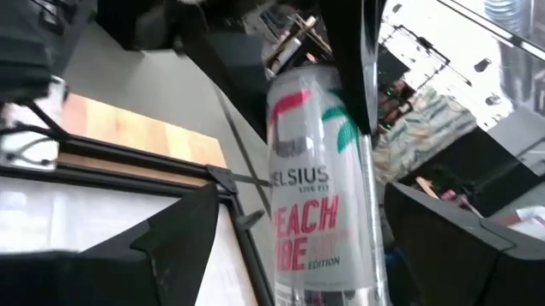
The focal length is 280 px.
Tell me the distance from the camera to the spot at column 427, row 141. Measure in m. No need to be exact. 3.8 metres
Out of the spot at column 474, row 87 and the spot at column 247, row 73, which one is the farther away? the spot at column 474, row 87
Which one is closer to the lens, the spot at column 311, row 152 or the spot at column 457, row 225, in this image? the spot at column 457, row 225
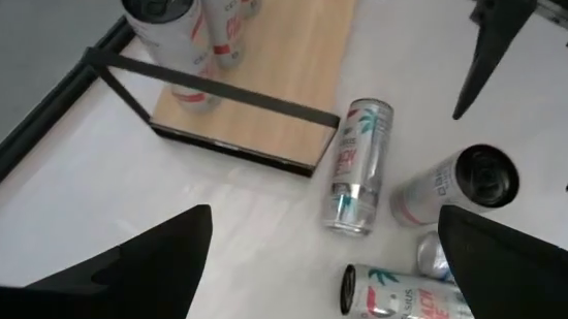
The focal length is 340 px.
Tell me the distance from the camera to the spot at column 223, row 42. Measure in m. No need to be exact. 0.4 metres
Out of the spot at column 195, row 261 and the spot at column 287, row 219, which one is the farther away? the spot at column 287, row 219
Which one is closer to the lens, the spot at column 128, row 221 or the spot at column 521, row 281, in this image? the spot at column 521, row 281
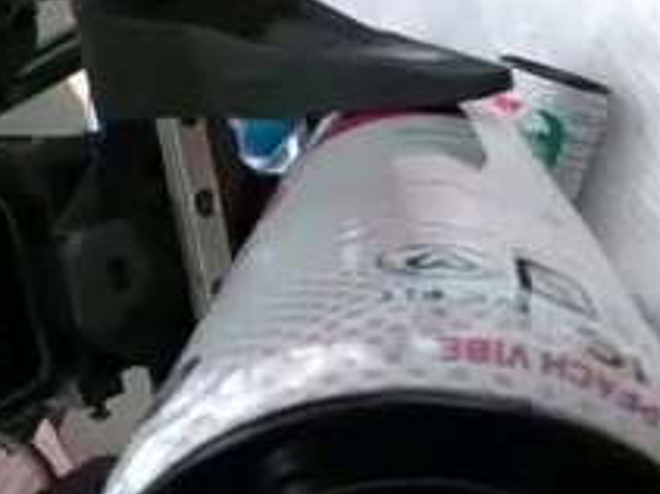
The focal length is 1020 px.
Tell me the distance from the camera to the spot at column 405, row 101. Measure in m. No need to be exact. 0.2 metres
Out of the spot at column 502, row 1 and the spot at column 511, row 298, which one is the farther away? the spot at column 502, row 1
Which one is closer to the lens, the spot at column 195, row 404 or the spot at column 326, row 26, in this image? the spot at column 195, row 404
